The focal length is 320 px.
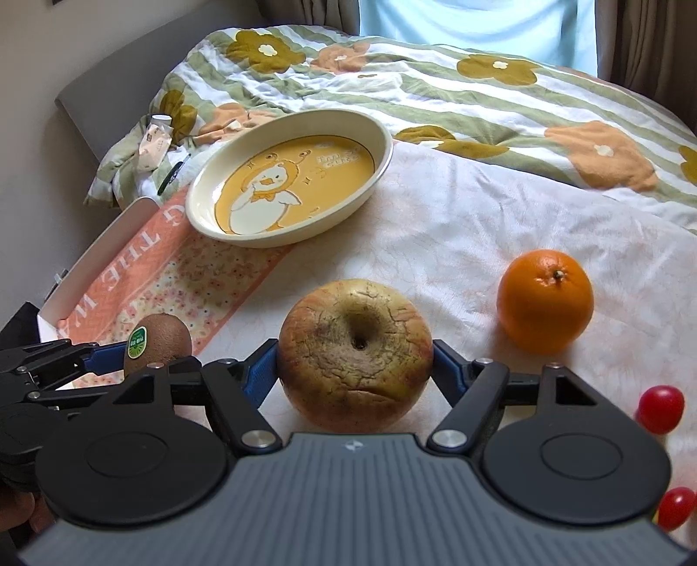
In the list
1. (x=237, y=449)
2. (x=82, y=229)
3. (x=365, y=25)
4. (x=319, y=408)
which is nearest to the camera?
(x=237, y=449)

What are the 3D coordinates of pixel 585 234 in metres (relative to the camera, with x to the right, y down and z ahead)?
(0.186, -0.028, 0.211)

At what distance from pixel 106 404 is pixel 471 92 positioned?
928 millimetres

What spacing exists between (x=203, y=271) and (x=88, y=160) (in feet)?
3.636

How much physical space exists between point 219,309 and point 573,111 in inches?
35.44

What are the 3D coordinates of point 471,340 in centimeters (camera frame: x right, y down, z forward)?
(7.2, 4.3, 18.4)

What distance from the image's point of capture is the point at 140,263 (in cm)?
28.2

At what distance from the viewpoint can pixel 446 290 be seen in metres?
0.209

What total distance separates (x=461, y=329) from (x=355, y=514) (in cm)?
16.5

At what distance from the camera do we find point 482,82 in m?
0.762

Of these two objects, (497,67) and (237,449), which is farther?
(497,67)

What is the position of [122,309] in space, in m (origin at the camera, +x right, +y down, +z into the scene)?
(-0.219, 0.038, 0.250)

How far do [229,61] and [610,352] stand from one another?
1.341 meters

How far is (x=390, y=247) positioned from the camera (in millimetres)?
239

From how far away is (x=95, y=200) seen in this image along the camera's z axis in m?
0.861

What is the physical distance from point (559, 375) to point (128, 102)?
4.655ft

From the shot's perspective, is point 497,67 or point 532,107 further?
point 497,67

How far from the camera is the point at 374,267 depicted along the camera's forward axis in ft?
0.758

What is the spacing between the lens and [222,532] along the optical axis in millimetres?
33

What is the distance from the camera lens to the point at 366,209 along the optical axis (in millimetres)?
269

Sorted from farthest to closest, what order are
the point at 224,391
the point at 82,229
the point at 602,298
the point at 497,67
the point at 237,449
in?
1. the point at 82,229
2. the point at 497,67
3. the point at 602,298
4. the point at 224,391
5. the point at 237,449

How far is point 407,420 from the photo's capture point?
0.163 meters

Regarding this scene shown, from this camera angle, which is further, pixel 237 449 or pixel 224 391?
pixel 224 391
